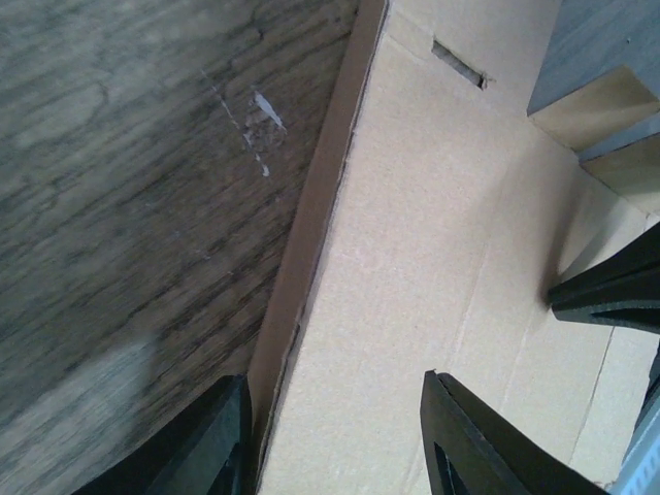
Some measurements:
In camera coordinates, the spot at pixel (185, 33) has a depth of 104 mm.
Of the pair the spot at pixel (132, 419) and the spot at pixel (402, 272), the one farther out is the spot at pixel (402, 272).
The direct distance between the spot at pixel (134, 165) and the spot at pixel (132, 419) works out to 71 mm.
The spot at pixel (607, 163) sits 188 mm from the camera.
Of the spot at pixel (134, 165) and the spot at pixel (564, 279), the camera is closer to the spot at pixel (134, 165).
